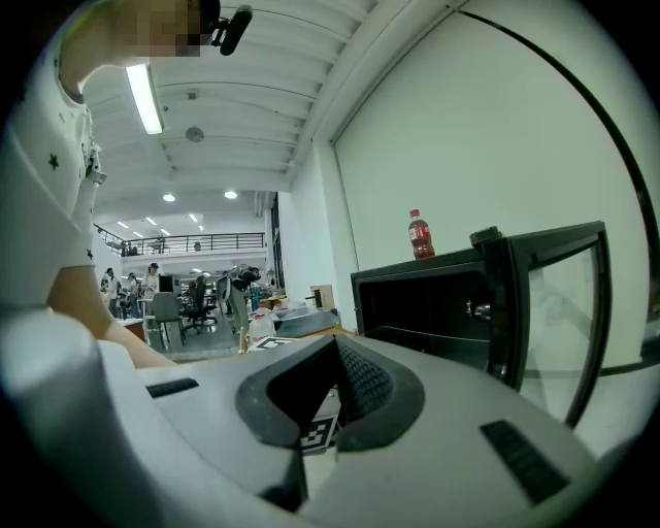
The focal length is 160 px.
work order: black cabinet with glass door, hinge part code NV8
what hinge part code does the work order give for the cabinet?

the hinge part code is NV8.

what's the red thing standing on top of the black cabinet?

it's a plastic bottle with a red label and a red cap.

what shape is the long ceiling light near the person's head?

a long thin rectangle

point (199,300) further than 3.7 ft from cam
(yes/no)

Yes.

Find the distance between the spot at (434,299) and the camera. Answer in feet.

Roughly 1.7 ft from the viewpoint.

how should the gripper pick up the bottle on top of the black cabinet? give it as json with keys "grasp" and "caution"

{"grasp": "close around the middle of the bottle from the side and lift straight up", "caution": "don't squeeze too hard or tip it over"}

